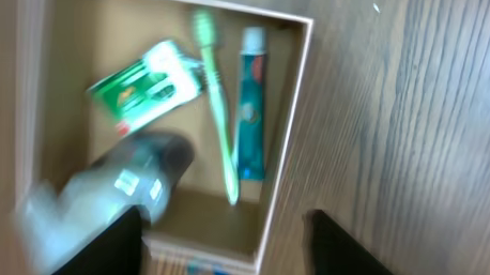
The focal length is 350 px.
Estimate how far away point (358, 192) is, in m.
0.340
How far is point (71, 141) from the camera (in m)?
0.315
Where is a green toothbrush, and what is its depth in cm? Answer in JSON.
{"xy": [204, 31], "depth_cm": 31.4}
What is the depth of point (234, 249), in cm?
27.0
